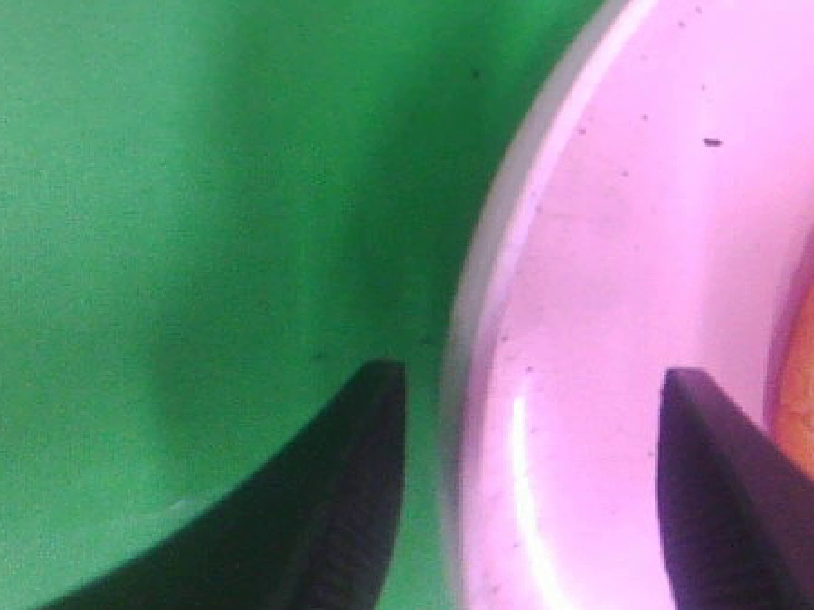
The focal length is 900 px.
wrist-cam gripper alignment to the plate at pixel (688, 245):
right: 2.6 cm, up: 0.7 cm
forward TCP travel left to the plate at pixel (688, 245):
4.3 cm
